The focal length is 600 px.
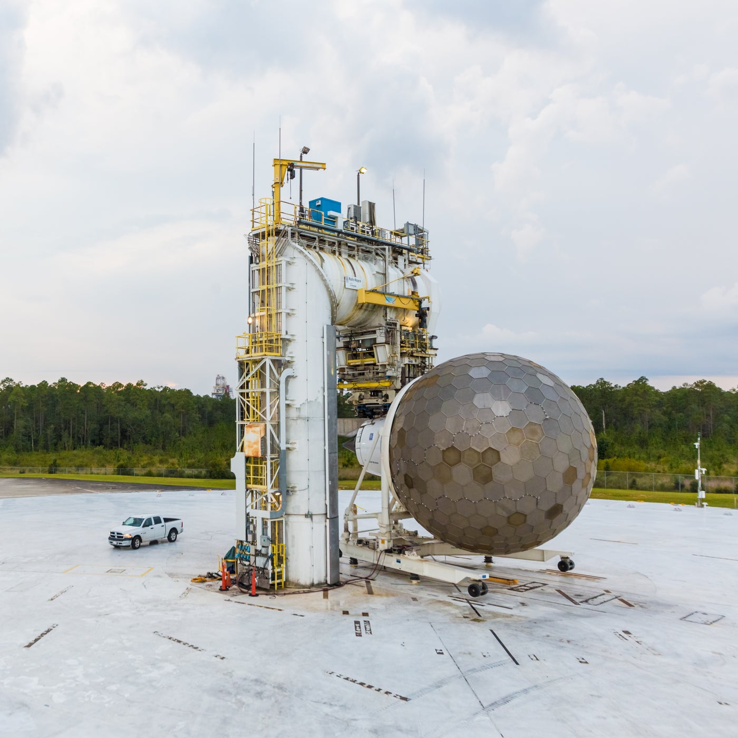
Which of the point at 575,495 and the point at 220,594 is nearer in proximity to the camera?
the point at 575,495

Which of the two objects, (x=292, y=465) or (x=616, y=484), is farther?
(x=616, y=484)

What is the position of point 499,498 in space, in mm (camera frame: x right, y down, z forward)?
(2717, 2684, 12359)

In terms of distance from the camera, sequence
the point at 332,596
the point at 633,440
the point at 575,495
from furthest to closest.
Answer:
1. the point at 633,440
2. the point at 332,596
3. the point at 575,495

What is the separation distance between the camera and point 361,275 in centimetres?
2334

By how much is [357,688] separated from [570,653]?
221 inches

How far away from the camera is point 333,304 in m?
22.3

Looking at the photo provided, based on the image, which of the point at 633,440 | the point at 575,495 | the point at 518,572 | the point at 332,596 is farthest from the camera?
the point at 633,440

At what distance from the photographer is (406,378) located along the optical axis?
24.6 meters

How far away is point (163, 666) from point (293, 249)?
45.8 feet

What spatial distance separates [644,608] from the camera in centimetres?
1848

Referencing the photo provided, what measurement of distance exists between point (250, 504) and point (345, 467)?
41812mm

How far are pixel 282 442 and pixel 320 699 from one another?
989 centimetres

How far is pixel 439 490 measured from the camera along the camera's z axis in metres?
12.8

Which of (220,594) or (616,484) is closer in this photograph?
(220,594)

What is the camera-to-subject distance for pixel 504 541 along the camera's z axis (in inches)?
506

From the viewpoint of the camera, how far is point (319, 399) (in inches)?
845

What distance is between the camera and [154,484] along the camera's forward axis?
5744 centimetres

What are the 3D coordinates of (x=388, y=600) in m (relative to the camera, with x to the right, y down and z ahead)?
(0.62, 7.50, 19.33)

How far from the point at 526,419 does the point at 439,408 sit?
1879 millimetres

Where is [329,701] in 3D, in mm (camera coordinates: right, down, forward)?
(-773, 6552, 11727)

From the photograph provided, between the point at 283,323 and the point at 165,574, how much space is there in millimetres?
10550

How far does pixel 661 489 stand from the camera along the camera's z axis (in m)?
51.6
